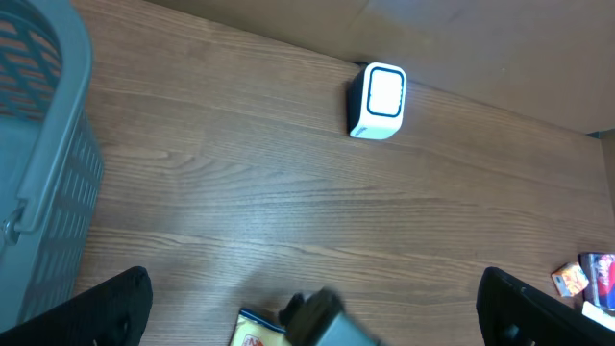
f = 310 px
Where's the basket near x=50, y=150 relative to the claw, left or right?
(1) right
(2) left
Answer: 2
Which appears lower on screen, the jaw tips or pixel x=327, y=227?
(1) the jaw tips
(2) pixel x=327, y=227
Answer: 1
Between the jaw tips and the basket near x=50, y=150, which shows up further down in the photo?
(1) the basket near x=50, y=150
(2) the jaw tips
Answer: 2
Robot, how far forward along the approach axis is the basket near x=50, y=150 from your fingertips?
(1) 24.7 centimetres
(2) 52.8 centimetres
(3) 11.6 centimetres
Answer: 3
